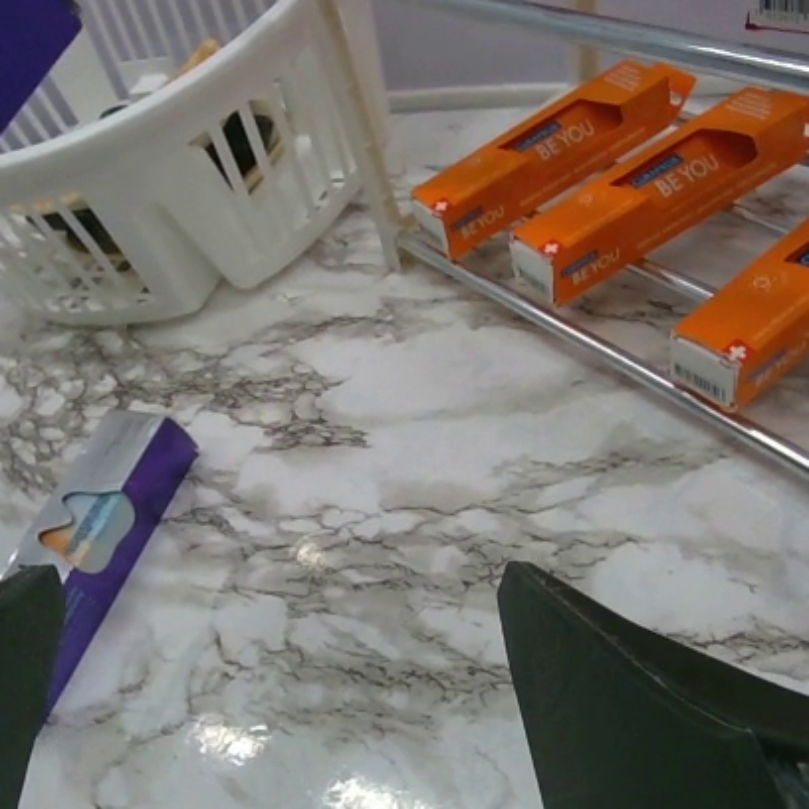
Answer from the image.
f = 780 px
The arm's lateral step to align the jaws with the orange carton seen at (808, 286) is 21.7 centimetres to the right.
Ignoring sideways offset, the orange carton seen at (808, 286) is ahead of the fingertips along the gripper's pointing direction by 18.8 centimetres.
